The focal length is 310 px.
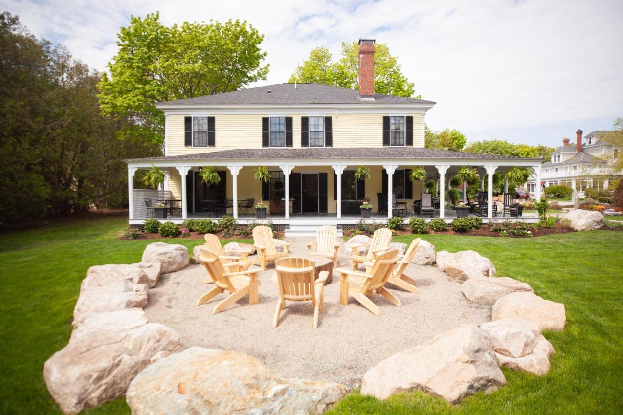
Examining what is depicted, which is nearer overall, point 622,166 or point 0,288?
point 0,288

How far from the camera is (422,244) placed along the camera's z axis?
827 cm

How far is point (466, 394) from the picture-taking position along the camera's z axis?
2858 mm

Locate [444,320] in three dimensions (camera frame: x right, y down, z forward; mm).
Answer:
(2029, 1720, 4781)

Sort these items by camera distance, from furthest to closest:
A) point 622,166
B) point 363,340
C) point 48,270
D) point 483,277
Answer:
1. point 622,166
2. point 48,270
3. point 483,277
4. point 363,340

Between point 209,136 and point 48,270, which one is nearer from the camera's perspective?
point 48,270

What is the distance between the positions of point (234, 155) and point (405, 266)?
10351mm

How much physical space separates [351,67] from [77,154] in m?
23.8

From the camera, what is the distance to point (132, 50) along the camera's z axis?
21108mm

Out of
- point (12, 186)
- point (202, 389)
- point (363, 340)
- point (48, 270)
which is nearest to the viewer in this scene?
point (202, 389)

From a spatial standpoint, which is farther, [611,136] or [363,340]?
[611,136]

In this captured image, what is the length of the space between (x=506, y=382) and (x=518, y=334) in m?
0.59

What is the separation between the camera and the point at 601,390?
2959 mm

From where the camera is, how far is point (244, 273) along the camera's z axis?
543 cm

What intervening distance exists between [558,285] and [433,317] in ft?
9.88

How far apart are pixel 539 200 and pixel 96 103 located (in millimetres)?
27139

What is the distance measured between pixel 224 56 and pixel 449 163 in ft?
58.4

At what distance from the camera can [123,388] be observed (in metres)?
3.01

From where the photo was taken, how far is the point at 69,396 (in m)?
2.79

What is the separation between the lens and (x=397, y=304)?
5344 millimetres

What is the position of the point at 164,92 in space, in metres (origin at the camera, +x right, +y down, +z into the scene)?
(-10.09, -7.89, 21.55)

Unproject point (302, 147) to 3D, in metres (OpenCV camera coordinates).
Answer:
(-0.44, -3.11, 16.22)

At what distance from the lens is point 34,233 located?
13670 millimetres
